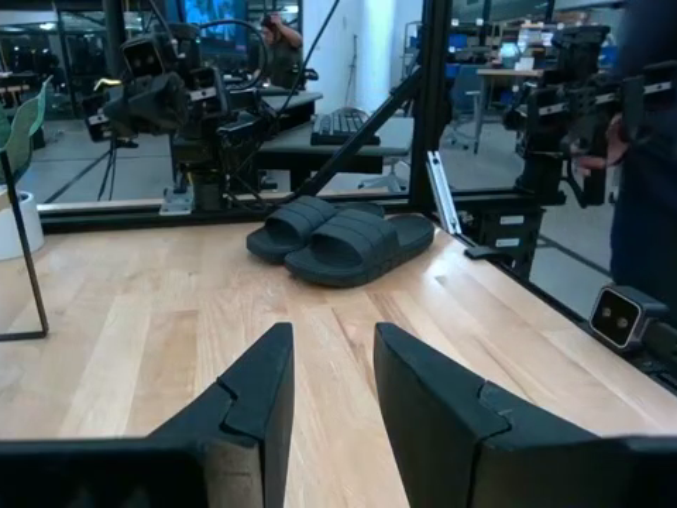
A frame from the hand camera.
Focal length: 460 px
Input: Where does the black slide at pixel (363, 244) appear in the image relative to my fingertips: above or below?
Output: above
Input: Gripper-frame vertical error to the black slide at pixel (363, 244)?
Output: down by 0.110m
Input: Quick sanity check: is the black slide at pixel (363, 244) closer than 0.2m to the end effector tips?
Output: nope
